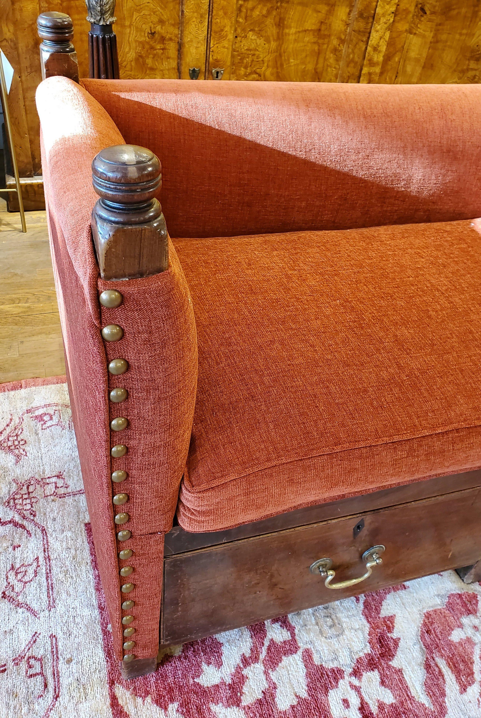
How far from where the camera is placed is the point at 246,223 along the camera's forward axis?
117 cm

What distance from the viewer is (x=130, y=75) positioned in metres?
2.03

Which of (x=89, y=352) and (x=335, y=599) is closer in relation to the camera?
(x=89, y=352)

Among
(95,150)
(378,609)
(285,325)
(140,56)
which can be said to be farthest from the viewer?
(140,56)

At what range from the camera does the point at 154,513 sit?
0.70 metres

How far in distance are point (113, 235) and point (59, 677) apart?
2.45ft

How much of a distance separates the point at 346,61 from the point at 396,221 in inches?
50.6

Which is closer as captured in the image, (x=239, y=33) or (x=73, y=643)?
(x=73, y=643)

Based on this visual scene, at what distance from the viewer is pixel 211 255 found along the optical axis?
1.03 meters

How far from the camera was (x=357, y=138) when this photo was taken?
1.16 m

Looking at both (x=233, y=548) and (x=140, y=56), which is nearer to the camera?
(x=233, y=548)

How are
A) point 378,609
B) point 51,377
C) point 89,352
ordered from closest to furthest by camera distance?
point 89,352 → point 378,609 → point 51,377

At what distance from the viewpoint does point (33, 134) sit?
78.7 inches

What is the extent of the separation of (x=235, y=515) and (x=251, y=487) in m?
0.05

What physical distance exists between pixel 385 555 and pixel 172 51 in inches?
72.4

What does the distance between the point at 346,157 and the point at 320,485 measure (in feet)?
2.36

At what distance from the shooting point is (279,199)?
1155 mm

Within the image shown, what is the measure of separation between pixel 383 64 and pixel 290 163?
1463 mm

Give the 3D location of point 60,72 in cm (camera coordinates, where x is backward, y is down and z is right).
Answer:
(-100, -50, -32)

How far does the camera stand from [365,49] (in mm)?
2207

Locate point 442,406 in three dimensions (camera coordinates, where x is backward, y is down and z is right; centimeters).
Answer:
(-79, 7, 28)

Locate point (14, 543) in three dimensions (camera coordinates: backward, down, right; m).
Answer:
(-1.06, 0.34, -0.42)

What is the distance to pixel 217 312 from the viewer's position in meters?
0.88
